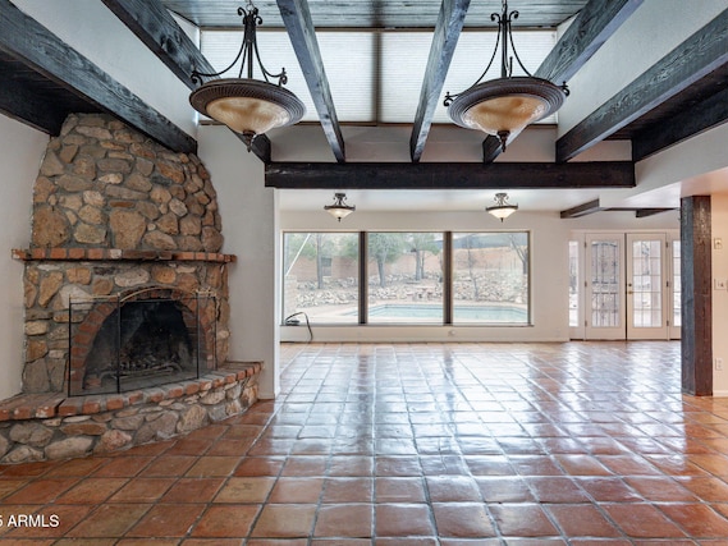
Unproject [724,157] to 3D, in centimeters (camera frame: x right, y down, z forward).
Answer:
(294, -94, 304)

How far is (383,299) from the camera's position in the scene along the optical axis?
757cm

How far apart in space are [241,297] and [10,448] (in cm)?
205

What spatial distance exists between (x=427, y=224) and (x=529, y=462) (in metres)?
5.19

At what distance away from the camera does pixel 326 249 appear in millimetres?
7606

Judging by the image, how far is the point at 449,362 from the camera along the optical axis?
559cm

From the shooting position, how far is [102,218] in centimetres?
326

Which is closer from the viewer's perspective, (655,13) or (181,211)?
(655,13)

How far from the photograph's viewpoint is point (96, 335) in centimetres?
321

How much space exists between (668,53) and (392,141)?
248 centimetres

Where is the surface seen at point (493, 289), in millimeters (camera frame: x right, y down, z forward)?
(2550, 327, 7507)

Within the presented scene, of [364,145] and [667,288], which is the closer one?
[364,145]

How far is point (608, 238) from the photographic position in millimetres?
7319

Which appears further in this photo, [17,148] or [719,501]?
[17,148]

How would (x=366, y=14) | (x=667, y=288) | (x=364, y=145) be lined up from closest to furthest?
(x=366, y=14) < (x=364, y=145) < (x=667, y=288)

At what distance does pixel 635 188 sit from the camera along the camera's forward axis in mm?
4273

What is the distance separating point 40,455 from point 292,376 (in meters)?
2.55

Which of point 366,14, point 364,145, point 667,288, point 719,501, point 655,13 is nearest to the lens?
point 719,501

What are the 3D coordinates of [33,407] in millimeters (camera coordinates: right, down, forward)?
(-2289, 933, 2752)

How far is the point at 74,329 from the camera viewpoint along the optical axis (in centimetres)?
310

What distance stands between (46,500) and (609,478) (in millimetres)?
3451

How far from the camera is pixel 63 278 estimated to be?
3.11 m

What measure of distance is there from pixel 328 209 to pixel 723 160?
4.24m
